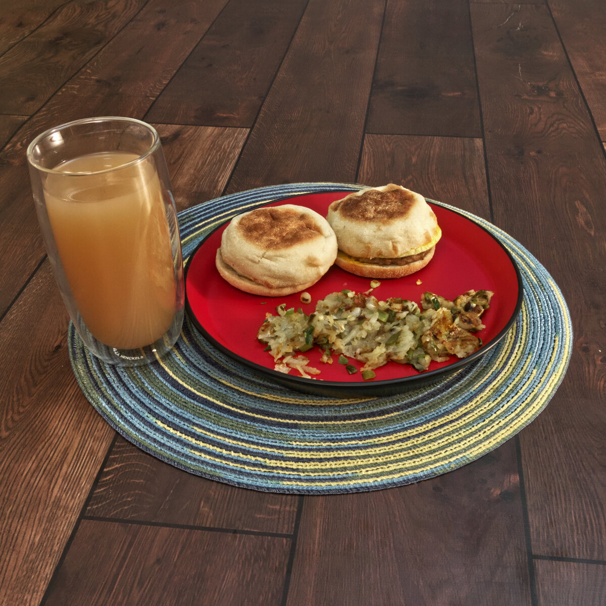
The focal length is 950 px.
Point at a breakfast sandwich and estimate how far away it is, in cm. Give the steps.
Pixel: (275, 250)
Edge pixels: (215, 261), (336, 240)
Apparent span = sqrt((336 - 215)^2 + (261 - 240)^2) = 123 px
True span: about 9.6 cm
Depth = focal length * true span / apparent span = 950 * 9.6 / 123 = 74.1 cm
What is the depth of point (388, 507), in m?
0.608
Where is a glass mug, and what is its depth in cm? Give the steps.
Pixel: (111, 235)
Edge pixels: (84, 120), (142, 362)
Apparent span = sqrt((142 - 84)^2 + (362 - 120)^2) = 249 px
True span: about 16.8 cm
Depth = focal length * true span / apparent span = 950 * 16.8 / 249 = 64.1 cm
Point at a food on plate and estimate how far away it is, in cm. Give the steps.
Pixel: (376, 330)
Edge pixels: (258, 339), (481, 323)
Apparent span = sqrt((481 - 258)^2 + (339 - 323)^2) = 224 px
True span: about 16.0 cm
Depth = focal length * true span / apparent span = 950 * 16.0 / 224 = 67.9 cm
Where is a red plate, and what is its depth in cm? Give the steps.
Pixel: (440, 276)
Edge pixels: (193, 320), (520, 284)
Apparent span = sqrt((520 - 193)^2 + (320 - 284)^2) = 329 px
True span: about 25.8 cm
Depth = focal length * true span / apparent span = 950 * 25.8 / 329 = 74.5 cm
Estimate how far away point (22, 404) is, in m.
0.684
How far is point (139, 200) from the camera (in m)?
0.629
